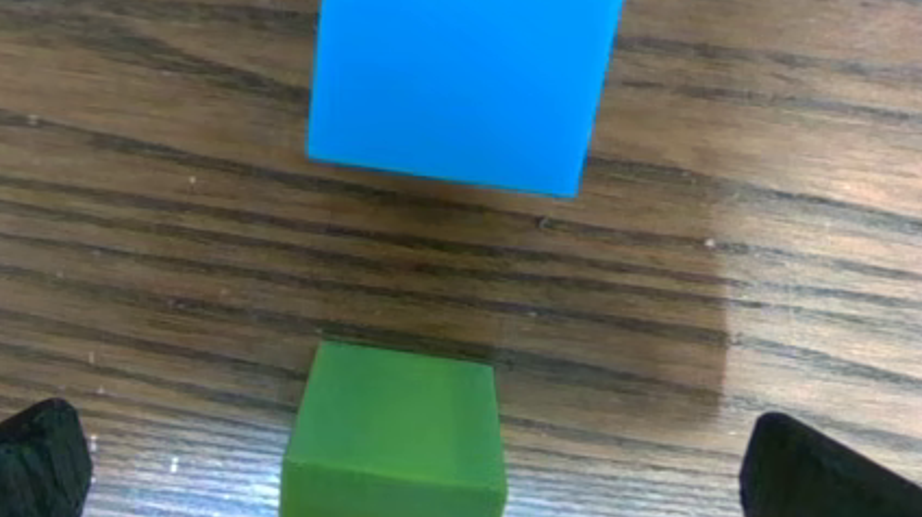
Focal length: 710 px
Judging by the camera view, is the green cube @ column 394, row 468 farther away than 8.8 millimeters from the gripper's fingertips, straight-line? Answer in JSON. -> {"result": true}
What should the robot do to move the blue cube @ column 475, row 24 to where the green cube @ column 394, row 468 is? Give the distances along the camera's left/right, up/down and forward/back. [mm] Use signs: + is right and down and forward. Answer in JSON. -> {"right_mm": -8, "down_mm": 45, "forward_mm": 15}
